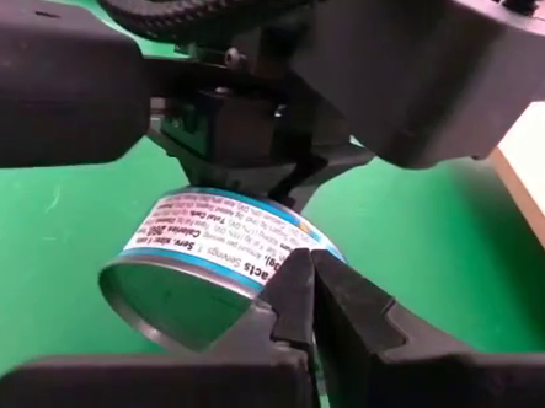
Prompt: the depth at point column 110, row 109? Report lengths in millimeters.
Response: approximately 84 millimeters

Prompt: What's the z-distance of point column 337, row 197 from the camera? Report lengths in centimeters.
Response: approximately 25.4 centimeters

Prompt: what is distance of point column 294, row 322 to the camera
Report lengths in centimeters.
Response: approximately 6.7 centimeters

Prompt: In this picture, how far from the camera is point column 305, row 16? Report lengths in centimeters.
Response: approximately 10.6 centimeters

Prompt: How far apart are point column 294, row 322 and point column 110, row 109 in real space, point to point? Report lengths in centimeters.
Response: approximately 5.8 centimeters

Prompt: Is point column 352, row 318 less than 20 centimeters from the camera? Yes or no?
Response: yes

